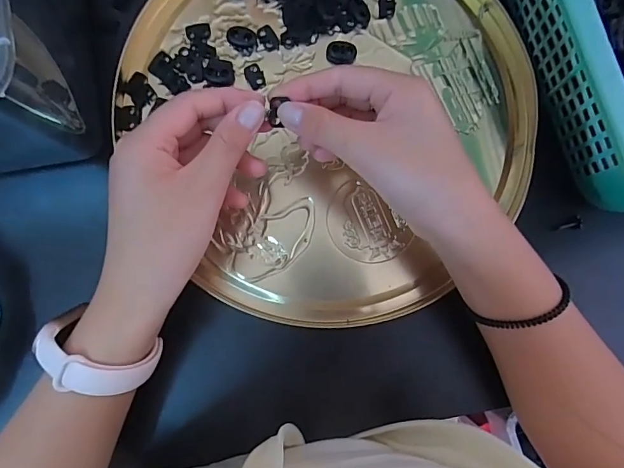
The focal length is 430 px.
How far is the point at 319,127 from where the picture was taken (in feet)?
0.77

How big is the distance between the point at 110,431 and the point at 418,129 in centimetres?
24.9

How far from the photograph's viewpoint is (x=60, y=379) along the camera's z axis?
0.21 m

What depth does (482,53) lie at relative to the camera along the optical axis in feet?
1.12

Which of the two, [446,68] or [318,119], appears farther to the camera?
[446,68]

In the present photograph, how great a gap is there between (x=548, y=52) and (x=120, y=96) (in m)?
0.30

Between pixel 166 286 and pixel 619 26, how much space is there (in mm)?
300

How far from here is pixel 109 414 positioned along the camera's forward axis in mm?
260

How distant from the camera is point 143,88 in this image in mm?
322

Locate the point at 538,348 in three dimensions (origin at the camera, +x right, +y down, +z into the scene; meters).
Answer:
(0.134, 0.067, 0.257)

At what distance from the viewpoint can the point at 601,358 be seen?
0.819 feet

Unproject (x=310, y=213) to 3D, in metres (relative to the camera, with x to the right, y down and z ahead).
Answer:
(-0.001, -0.015, 0.313)

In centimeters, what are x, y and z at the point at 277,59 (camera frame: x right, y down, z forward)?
(-2.6, -13.0, 32.4)

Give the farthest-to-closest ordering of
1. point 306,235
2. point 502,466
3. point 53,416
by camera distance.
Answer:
point 306,235 → point 53,416 → point 502,466

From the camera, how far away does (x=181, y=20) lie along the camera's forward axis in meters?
0.32

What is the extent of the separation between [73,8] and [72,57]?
1.54 inches

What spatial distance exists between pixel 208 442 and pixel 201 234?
14.1 centimetres

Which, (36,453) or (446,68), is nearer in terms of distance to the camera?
(36,453)

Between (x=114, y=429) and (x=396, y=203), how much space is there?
0.707 ft

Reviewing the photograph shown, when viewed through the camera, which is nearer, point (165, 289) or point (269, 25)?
point (165, 289)

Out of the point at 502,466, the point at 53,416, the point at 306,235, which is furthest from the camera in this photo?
the point at 306,235

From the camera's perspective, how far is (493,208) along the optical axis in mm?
227

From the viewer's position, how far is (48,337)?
0.735 ft
